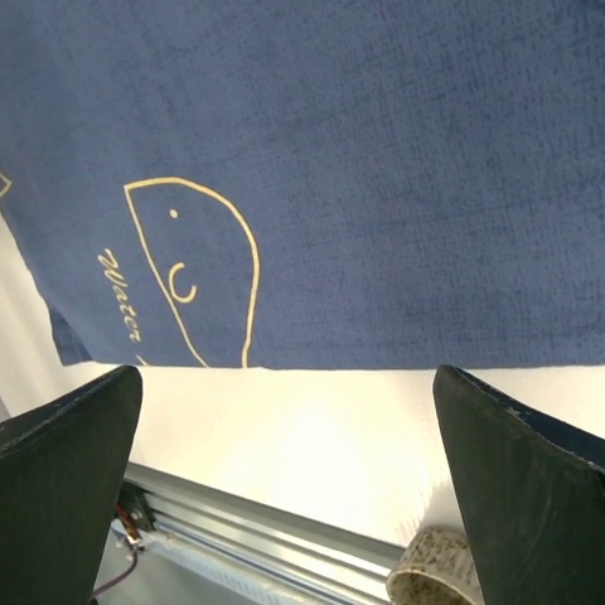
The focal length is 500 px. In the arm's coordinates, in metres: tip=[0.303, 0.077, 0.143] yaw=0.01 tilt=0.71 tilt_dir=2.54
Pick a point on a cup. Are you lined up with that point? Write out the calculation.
Cup: pixel (440, 574)
Spot straight below the gripper: (437, 248)
Error right in the picture ≈ 0.041 m
Error up in the picture ≈ -0.190 m
Picture right, in the arm's axes = (cos(yaw), sin(yaw)) = (cos(0.01), sin(0.01)) = (1.000, 0.010)
Picture up, in the arm's axes = (-sin(yaw), cos(yaw)) = (-0.010, 1.000)
Move = error right × picture right + error up × picture up = 0.041 × (1.000, 0.010) + (-0.190) × (-0.010, 1.000) = (0.043, -0.190) m
Goal = tip + move = (0.303, 0.077) + (0.043, -0.190) = (0.346, -0.113) m
Length of the move = √(0.043² + (-0.190)²) = 0.195 m
Lined up (within 0.02 m)? 0.195 ≥ 0.02, so no
